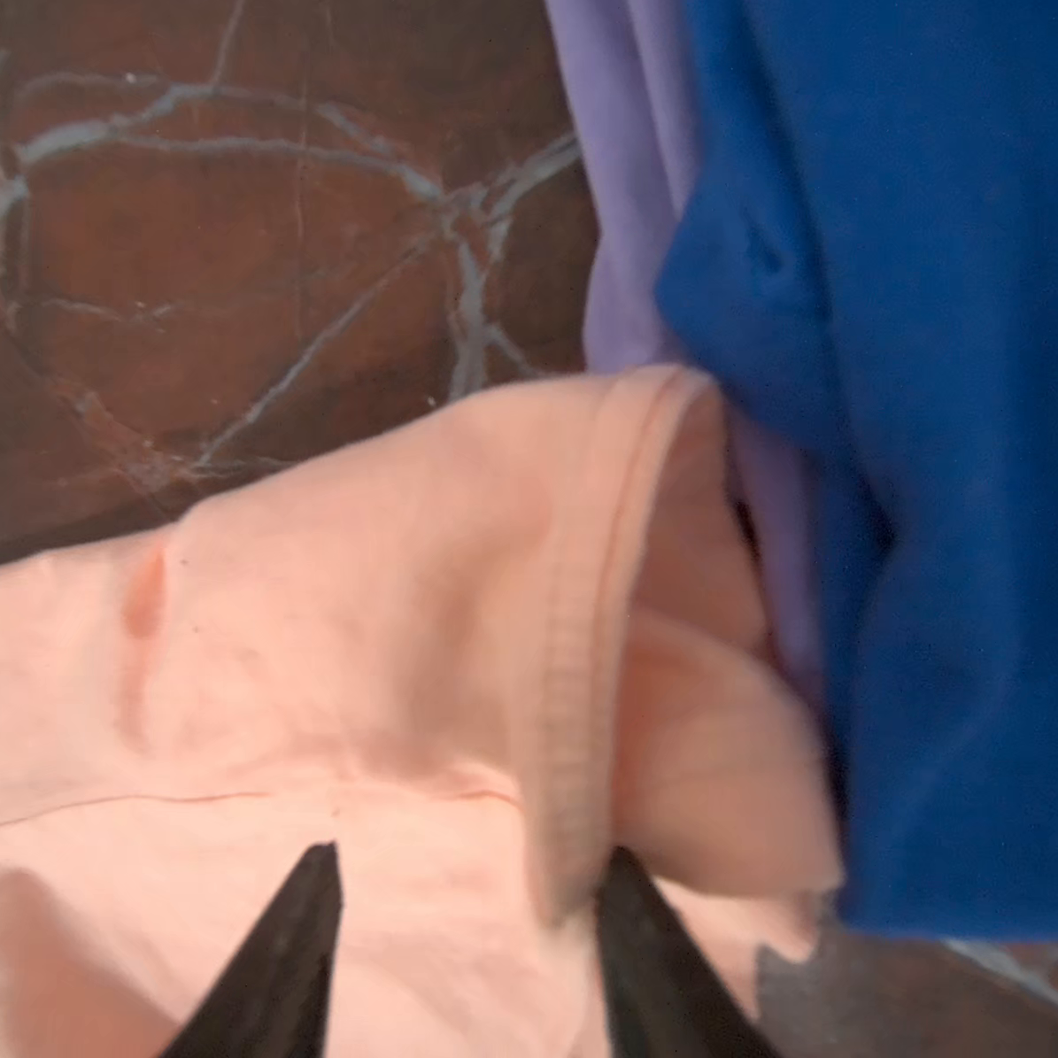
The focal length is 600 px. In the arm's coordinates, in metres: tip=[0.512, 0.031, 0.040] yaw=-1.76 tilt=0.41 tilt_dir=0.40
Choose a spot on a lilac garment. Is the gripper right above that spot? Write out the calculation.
Lilac garment: pixel (620, 37)
Going straight down, the gripper lands at: (473, 820)
Gap right in the image: about 0.022 m
Gap up in the image: about 0.117 m
Image right, in the arm's axes = (cos(yaw), sin(yaw)) = (cos(-1.76), sin(-1.76)) = (-0.188, -0.982)
Image up, in the arm's axes = (-sin(yaw), cos(yaw)) = (0.982, -0.188)
Move = gap right * image right + gap up * image up = 0.022 * (-0.188, -0.982) + 0.117 * (0.982, -0.188) = (0.111, -0.044) m
Goal = tip + move = (0.512, 0.031) + (0.111, -0.044) = (0.623, -0.013) m
Length of the move = sqrt(0.111^2 + (-0.044)^2) = 0.119 m
Lined up (within 0.02 m)? 0.119 >= 0.02, so no
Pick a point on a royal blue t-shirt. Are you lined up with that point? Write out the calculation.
Royal blue t-shirt: pixel (998, 270)
Going straight down, the gripper lands at: (473, 820)
Gap right in the image: about 0.060 m
Gap up in the image: about 0.079 m
Image right, in the arm's axes = (cos(yaw), sin(yaw)) = (cos(-1.76), sin(-1.76)) = (-0.188, -0.982)
Image up, in the arm's axes = (-sin(yaw), cos(yaw)) = (0.982, -0.188)
Move = gap right * image right + gap up * image up = 0.060 * (-0.188, -0.982) + 0.079 * (0.982, -0.188) = (0.066, -0.074) m
Goal = tip + move = (0.512, 0.031) + (0.066, -0.074) = (0.578, -0.043) m
Length of the move = sqrt(0.066^2 + (-0.074)^2) = 0.099 m
Lined up (within 0.02 m)? 0.099 >= 0.02, so no
